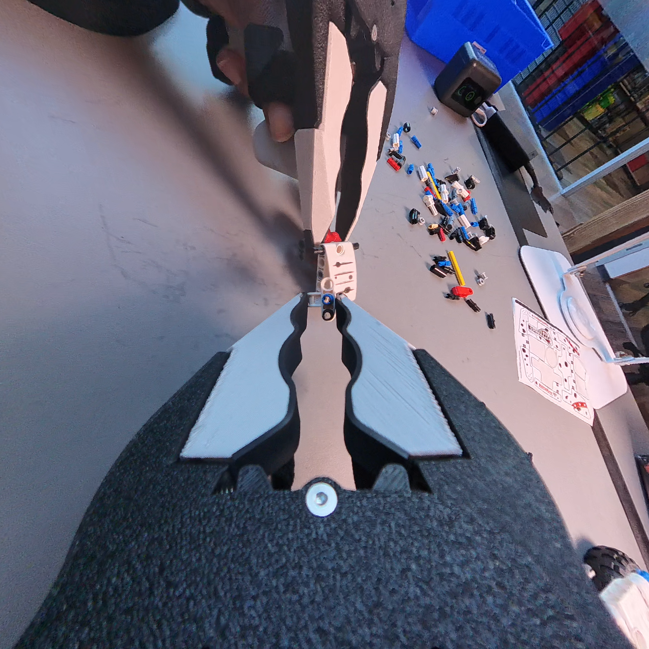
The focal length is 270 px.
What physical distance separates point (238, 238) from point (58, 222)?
0.085 meters

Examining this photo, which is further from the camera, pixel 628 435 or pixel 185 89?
pixel 628 435

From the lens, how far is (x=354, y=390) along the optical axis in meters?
0.080

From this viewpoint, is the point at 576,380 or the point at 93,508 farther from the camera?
the point at 576,380

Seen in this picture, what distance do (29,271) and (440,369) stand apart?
174mm

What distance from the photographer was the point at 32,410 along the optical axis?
106mm

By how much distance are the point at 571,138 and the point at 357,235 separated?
5070 millimetres

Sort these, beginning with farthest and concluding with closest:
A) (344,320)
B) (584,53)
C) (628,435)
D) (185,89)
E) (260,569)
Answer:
(584,53) > (628,435) > (185,89) > (344,320) > (260,569)

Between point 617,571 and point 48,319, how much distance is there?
1.334 ft

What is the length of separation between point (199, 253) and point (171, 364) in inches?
2.61

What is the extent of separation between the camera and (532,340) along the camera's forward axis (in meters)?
0.308

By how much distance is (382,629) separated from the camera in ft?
0.124

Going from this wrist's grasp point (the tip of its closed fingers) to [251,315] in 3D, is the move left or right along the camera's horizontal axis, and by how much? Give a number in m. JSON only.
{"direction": "left", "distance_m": 0.044}

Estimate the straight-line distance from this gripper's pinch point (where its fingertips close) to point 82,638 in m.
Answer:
0.133

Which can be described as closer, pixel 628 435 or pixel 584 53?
pixel 628 435

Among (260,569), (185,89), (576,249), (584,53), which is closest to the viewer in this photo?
(260,569)

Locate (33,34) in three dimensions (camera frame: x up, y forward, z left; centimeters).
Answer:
(16.4, 15.4, 16.4)

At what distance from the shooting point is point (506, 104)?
3292 millimetres

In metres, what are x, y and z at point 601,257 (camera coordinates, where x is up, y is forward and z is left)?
(0.092, 0.370, -0.377)

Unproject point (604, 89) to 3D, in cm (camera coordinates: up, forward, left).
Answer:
(276.6, 320.8, -330.4)

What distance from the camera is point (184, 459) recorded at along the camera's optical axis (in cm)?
6.3

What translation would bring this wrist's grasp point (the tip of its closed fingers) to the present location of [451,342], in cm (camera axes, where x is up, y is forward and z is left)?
(-3.0, 9.1, -11.3)

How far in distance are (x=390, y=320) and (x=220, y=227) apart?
0.139 m

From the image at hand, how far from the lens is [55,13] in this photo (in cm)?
16.3

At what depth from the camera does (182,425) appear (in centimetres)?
7.0

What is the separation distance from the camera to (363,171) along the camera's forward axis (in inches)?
6.96

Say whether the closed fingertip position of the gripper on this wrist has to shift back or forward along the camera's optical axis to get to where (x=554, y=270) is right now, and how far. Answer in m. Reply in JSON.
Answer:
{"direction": "forward", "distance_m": 0.257}
